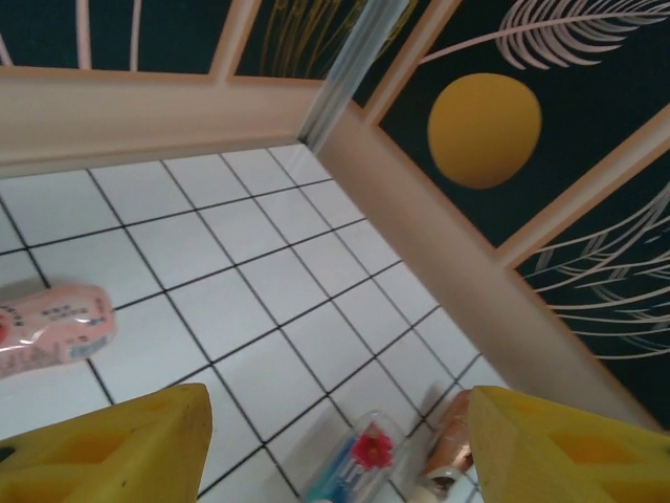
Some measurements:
the spot at column 160, row 307 camera range (cm)	45.5
the spot at column 418, row 158 camera range (cm)	73.0
the spot at column 252, row 62 camera range (cm)	61.4
the spot at column 599, row 71 camera range (cm)	53.3
the spot at column 582, row 153 camera range (cm)	56.9
the spot at column 120, row 457 camera range (cm)	6.2
